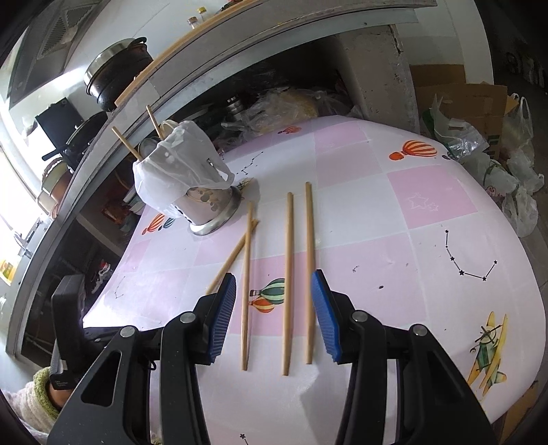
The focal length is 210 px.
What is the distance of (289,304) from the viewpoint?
199 millimetres

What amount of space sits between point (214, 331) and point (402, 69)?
517 millimetres

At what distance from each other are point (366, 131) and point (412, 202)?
0.641 feet

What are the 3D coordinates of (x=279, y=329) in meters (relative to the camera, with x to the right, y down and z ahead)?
(0.008, 0.100, 0.186)

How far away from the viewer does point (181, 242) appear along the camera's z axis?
372 millimetres

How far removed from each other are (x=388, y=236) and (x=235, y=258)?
7.53 inches

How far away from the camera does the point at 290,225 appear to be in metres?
0.267

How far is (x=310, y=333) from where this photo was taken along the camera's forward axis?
16.9 cm

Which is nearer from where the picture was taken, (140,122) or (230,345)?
(230,345)

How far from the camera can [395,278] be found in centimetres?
16.5

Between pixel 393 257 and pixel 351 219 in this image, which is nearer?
pixel 393 257

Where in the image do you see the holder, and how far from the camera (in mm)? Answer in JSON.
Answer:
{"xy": [206, 202], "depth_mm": 323}

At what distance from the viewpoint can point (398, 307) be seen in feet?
0.481

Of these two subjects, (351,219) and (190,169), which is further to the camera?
(190,169)

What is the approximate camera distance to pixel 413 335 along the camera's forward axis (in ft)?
0.203

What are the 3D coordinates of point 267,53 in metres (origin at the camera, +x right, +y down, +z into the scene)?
(-0.008, -0.333, 0.307)

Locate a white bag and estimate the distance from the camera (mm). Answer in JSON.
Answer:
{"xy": [178, 164], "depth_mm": 261}

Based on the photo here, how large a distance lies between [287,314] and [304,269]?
0.173ft

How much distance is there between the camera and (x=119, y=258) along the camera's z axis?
3.539ft
